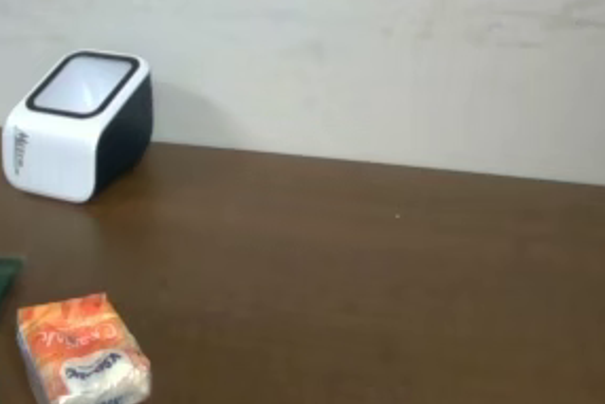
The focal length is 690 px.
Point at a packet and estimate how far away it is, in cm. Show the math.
Location: (87, 362)
Edges: (27, 373), (134, 341)
Span in the image = √((134 - 27)² + (373 - 341)²) = 112 px
True span ≈ 5.5 cm
Depth = focal length × true span / span in the image = 690 × 5.5 / 112 = 33.9 cm
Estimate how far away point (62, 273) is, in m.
0.457
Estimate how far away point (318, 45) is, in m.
0.586
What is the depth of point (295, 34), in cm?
58.7
